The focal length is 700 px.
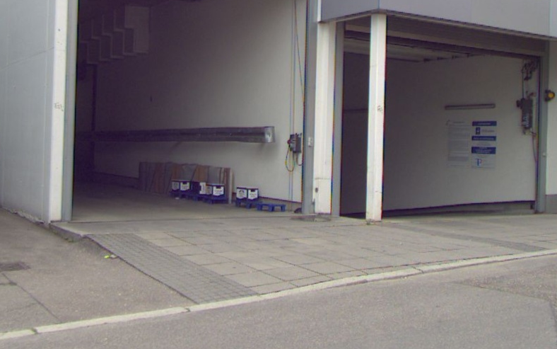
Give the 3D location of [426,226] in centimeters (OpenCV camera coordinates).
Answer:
(236, 79, 1179)

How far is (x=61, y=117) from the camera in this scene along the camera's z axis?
10.8 m

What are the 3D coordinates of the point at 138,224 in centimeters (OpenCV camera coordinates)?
(-207, 72, 1016)

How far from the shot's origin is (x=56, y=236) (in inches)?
380

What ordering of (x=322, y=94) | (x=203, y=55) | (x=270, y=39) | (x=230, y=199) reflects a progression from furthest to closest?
1. (x=203, y=55)
2. (x=230, y=199)
3. (x=270, y=39)
4. (x=322, y=94)

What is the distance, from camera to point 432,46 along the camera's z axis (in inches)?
719

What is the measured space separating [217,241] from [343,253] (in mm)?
1639

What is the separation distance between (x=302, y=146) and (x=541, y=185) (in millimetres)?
7036

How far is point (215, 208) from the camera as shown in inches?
521

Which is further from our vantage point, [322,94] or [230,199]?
[230,199]

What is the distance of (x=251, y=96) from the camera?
15247 millimetres

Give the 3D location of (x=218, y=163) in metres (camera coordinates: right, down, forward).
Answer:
(-1.45, -0.25, 16.34)

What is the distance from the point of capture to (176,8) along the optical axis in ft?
59.6

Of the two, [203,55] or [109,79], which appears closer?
[203,55]

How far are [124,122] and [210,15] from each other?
18.4 ft

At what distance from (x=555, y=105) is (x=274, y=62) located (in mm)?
7114

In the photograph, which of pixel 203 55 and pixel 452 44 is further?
pixel 203 55

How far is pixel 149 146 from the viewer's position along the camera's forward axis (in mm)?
19458

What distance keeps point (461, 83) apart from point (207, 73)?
713cm

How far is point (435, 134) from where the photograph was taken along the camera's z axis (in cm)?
2023

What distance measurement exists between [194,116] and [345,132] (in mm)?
7216

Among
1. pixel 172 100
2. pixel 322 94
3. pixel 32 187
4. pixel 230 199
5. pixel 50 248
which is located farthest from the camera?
pixel 172 100

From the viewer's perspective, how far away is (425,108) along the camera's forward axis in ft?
67.4
